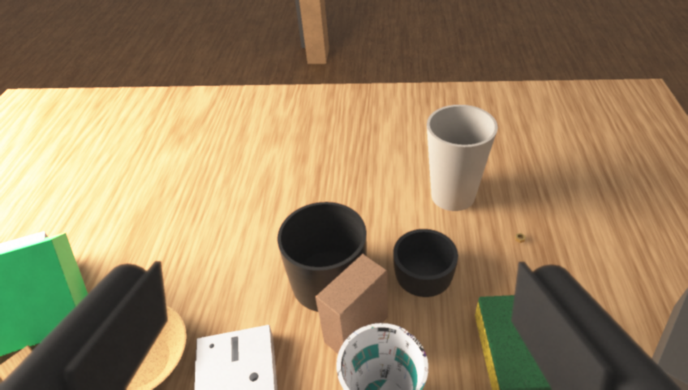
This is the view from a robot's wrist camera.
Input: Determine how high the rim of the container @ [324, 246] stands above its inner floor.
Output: about 73 mm
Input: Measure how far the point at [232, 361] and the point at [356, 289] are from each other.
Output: about 137 mm
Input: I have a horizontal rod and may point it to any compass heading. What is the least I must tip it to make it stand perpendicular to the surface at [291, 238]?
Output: about 2°
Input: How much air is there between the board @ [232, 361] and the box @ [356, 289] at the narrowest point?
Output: about 48 mm
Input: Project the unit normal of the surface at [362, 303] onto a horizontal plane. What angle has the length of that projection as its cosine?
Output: about 0°
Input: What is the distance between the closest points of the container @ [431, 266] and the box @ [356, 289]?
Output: about 34 mm
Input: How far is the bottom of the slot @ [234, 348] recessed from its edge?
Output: about 8 mm
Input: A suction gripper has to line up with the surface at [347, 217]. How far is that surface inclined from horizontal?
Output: about 89°
